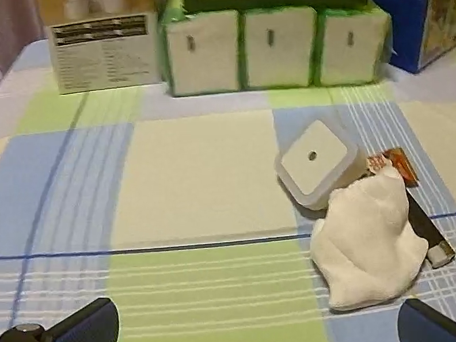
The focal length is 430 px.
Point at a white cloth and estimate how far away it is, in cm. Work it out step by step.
Location: (364, 246)
Edge pixels: (343, 188), (388, 299)
Size in pixels = √((388 − 343)² + (299 − 188)²) = 120 px
Physical size ≈ 8.3 cm
Depth = focal length × physical size ÷ size in pixels = 430 × 8.3 ÷ 120 = 29.7 cm
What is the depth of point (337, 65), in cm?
47.6
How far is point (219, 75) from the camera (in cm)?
46.4
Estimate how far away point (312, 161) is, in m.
0.336
